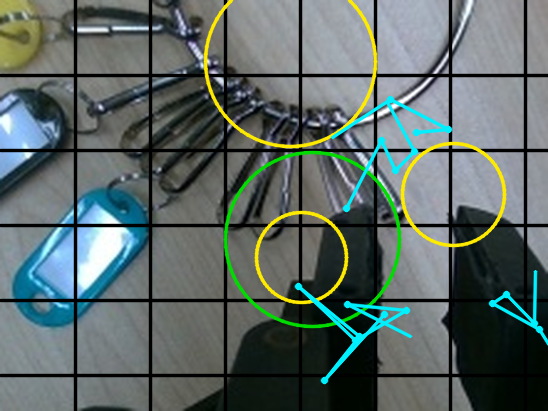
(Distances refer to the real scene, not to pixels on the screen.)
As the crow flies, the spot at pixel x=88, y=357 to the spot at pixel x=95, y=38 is 0.09 m.
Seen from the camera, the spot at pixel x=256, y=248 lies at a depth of 0.16 m.
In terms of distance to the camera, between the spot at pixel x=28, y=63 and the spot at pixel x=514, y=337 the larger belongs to the spot at pixel x=28, y=63.
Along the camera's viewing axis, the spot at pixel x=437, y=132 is 0.15 m out.
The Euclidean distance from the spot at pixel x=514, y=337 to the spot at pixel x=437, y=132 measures 0.10 m.
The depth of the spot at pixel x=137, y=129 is 0.16 m.
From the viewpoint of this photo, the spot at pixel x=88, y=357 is 0.17 m away.
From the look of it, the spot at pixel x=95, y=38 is 0.16 m from the camera.
